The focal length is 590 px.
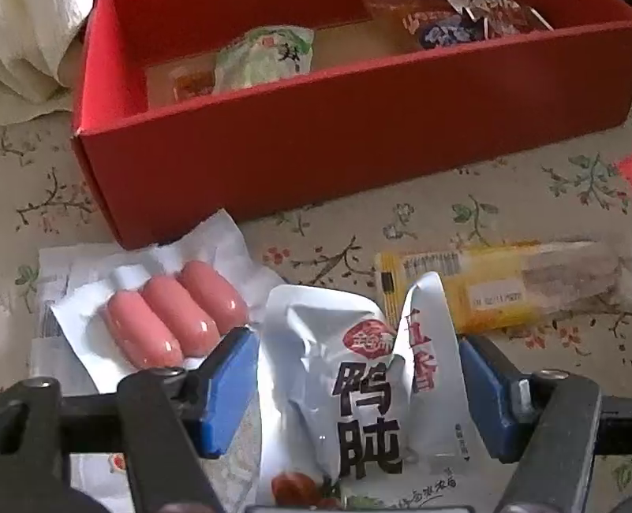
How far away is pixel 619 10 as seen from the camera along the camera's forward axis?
264 millimetres

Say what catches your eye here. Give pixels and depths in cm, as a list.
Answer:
- white duck-gizzard packet [354,402]: 14.5 cm
- green-white packet [267,55]: 33.1 cm
- red box [354,142]: 25.8 cm
- sausage pack [177,319]: 22.2 cm
- yellow snack bar [504,284]: 23.4 cm

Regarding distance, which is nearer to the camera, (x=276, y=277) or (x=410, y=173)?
(x=276, y=277)

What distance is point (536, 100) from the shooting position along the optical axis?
26.7 cm

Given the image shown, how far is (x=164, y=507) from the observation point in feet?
0.217

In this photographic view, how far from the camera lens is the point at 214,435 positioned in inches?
4.07

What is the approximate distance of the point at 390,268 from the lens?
248 millimetres

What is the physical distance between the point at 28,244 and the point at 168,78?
0.478ft

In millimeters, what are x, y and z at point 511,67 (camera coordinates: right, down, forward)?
(89, -86, 249)

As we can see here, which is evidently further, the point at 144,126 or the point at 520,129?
the point at 520,129

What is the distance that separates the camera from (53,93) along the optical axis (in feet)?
1.175

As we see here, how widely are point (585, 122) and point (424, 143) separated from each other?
9.9 cm

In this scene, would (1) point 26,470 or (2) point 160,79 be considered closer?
(1) point 26,470

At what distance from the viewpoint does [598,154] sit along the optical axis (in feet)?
0.939

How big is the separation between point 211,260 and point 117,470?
9.9 cm

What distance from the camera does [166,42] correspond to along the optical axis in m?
0.378

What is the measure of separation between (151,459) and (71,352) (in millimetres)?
169

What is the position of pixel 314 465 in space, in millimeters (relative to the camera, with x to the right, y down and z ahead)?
(-1, 53, 143)
